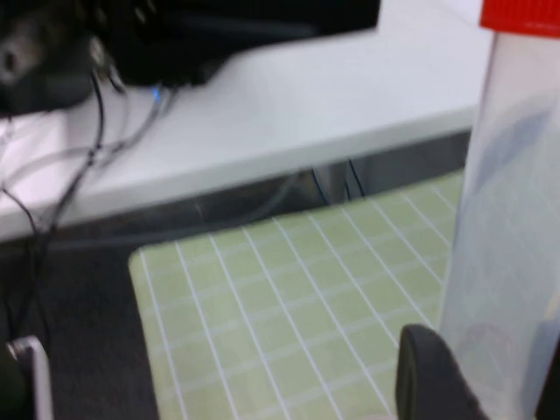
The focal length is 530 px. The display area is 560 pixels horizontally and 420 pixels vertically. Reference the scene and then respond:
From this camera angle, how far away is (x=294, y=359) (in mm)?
492

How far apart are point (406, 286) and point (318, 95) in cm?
27.5

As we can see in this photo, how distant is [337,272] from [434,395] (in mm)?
488

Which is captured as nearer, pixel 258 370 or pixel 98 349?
pixel 258 370

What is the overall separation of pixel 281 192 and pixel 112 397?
1.931 ft

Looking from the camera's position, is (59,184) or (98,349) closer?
(59,184)

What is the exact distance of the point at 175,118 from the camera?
0.652m

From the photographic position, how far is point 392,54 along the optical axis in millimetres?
755

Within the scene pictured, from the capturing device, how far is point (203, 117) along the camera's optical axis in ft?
2.137

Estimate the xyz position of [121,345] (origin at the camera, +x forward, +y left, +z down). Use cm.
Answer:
(125.5, 35.8, 30.5)

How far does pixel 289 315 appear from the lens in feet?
1.740

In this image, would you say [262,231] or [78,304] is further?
[78,304]

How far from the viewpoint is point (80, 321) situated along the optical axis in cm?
129.7

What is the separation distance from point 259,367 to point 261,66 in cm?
43.3

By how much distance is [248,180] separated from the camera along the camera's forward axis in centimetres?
60.9

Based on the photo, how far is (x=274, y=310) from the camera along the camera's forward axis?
1.760ft

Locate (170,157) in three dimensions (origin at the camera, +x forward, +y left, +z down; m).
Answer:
(0.592, 0.115, -0.066)

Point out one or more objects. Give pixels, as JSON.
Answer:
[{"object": "tube", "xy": [507, 219]}]
